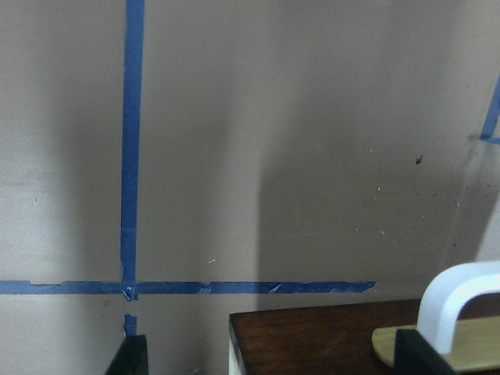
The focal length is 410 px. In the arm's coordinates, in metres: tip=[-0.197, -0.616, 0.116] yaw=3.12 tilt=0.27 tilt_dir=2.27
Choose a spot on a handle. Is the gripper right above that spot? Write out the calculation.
Handle: pixel (461, 282)
Going straight down, the gripper lands at: (223, 228)
Offset right in the picture ≈ 0.077 m
Offset up in the picture ≈ 0.021 m (measured parallel to the ground, though from here the point appears below the landing spot)
Picture right, in the arm's axes = (cos(yaw), sin(yaw)) = (cos(3.12), sin(3.12)) = (-1.000, 0.022)
Picture up, in the arm's axes = (-sin(yaw), cos(yaw)) = (-0.022, -1.000)
Move = offset right × picture right + offset up × picture up = 0.077 × (-1.000, 0.022) + 0.021 × (-0.022, -1.000) = (-0.077, -0.019) m
Target = tip + move = (-0.197, -0.616) + (-0.077, -0.019) = (-0.274, -0.635) m
Length of the move = √((-0.077)² + (-0.019)²) = 0.079 m
Lined up (within 0.02 m)? 0.079 ≥ 0.02, so no
